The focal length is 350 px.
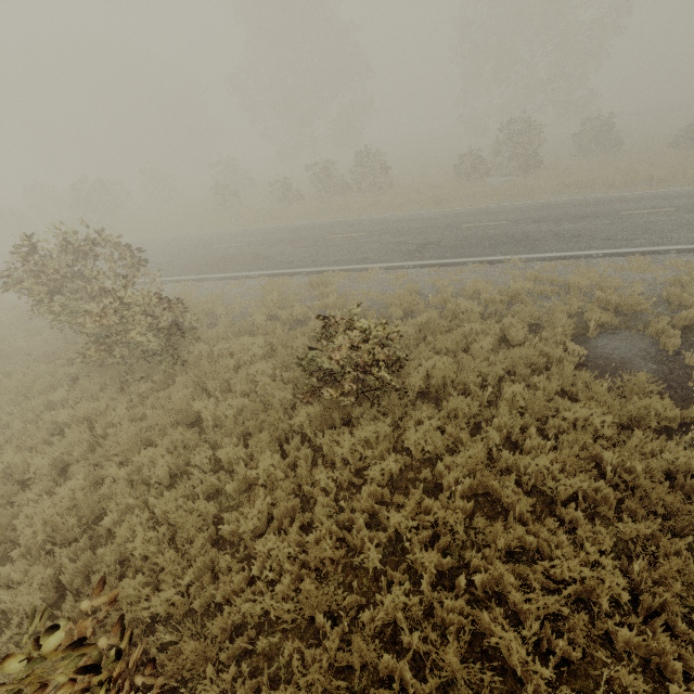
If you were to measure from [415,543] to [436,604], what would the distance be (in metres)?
0.64

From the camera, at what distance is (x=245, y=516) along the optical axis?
5000mm

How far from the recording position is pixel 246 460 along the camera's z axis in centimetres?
595

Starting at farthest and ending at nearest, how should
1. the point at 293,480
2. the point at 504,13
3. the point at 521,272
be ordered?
1. the point at 504,13
2. the point at 521,272
3. the point at 293,480

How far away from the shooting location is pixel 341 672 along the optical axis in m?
3.66

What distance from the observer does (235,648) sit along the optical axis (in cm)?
385

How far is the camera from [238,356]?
8672 millimetres

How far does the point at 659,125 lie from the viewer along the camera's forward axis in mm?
34375

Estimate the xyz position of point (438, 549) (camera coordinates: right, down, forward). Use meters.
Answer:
(1.17, 2.57, 4.41)

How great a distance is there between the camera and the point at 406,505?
4867 millimetres

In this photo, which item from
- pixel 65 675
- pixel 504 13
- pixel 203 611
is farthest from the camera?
pixel 504 13

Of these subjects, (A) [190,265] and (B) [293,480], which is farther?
(A) [190,265]

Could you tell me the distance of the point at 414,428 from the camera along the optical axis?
612 centimetres

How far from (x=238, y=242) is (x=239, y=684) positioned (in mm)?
16623

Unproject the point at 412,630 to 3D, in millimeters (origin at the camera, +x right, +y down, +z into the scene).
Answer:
(733, 3168, 3877)

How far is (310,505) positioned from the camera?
17.2 feet

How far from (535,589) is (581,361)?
186 inches

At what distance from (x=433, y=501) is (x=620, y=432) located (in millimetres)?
3369

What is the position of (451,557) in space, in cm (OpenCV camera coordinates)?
(134, 270, 445)

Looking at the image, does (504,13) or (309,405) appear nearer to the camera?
(309,405)
